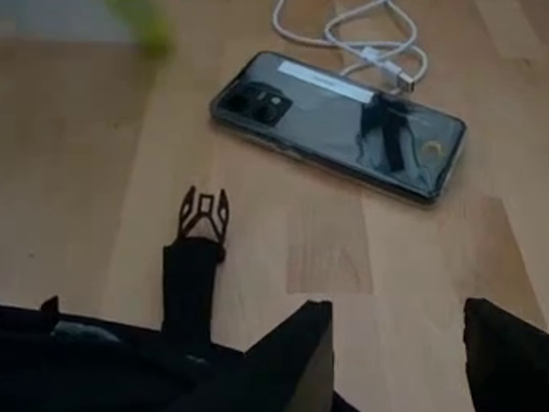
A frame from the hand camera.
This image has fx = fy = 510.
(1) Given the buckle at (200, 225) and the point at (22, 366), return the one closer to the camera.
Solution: the point at (22, 366)
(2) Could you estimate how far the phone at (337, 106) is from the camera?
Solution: 33.5 centimetres
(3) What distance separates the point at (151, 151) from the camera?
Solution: 31.9 centimetres
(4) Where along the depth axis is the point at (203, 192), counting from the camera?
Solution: 29.6 centimetres
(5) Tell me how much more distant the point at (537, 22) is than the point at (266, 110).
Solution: 10.7 centimetres
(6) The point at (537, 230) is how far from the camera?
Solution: 28.0 centimetres
